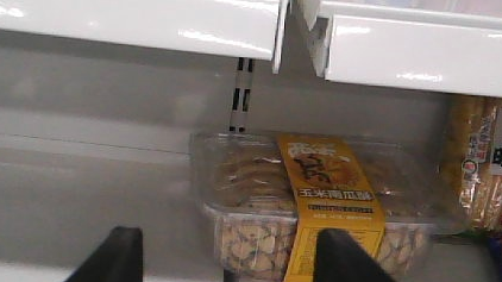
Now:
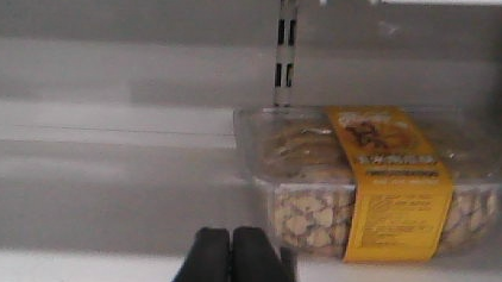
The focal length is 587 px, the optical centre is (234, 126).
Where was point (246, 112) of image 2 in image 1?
[202, 135]
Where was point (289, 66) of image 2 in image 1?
[247, 91]
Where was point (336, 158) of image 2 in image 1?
[282, 189]
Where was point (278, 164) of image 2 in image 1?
[228, 192]
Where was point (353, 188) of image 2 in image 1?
[295, 220]
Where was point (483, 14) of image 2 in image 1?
hidden
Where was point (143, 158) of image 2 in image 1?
[98, 171]
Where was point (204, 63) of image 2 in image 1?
[164, 83]
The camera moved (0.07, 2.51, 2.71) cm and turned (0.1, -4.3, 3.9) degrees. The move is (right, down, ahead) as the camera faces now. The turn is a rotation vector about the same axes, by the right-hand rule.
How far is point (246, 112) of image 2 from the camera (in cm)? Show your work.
In image 1: (202, 135)
Lens distortion: small
Without the rotation = (202, 135) rotated by (-0.1, 4.3, -3.9) degrees = (247, 137)
Disparity in y = 137 - 112 = 25 px
Pixels from centre = 137 - 126 = 11 px
Depth = (focal length · move down - pixels from centre · move ahead) / disparity = (587 · 2.51 - 11 · 2.71) / 25 = (1473.37 - 29.81) / 25 = 1443.56 / 25 = 57.7 cm
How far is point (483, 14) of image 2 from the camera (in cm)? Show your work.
In image 1: hidden, so can't triangulate
Estimated depth ≈ 60.3 cm
